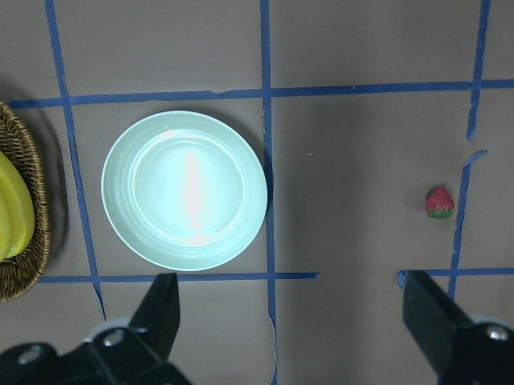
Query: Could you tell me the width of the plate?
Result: The estimated width of the plate is 7.8 in.
